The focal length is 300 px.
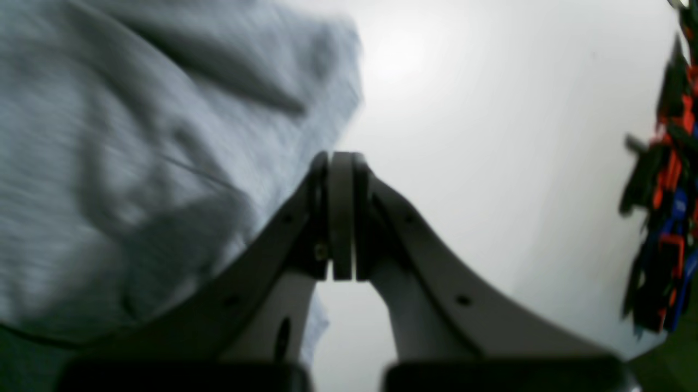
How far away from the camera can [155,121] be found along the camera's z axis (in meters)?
0.125

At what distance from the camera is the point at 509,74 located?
0.808ft

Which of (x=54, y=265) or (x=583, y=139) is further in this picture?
(x=583, y=139)

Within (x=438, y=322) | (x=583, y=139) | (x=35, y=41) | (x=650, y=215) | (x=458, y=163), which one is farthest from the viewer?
(x=650, y=215)

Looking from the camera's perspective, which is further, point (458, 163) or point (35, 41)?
point (458, 163)

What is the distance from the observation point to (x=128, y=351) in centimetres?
4.6

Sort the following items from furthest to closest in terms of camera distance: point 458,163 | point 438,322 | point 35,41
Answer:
point 458,163 → point 35,41 → point 438,322

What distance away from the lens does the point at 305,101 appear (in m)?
0.168

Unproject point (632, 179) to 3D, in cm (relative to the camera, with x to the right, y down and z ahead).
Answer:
(35.4, -2.1, 37.0)

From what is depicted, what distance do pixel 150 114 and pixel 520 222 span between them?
30.4cm

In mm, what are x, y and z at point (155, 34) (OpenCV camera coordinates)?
(-82, -69, 125)

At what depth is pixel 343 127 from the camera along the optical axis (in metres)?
0.183

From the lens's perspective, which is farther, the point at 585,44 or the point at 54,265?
the point at 585,44

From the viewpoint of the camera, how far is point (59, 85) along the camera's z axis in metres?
0.112

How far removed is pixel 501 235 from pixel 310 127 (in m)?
0.210

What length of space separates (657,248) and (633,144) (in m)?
0.157

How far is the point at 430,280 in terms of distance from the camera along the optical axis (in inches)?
2.50

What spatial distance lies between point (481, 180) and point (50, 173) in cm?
26.7

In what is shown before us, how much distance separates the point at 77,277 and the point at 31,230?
2.5 centimetres

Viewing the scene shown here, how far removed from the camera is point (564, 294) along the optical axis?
34.7cm

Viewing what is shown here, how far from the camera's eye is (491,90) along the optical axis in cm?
24.0

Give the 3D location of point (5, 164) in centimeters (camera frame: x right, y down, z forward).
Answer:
(-12.7, -1.2, 10.8)

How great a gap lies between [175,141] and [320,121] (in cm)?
7.8
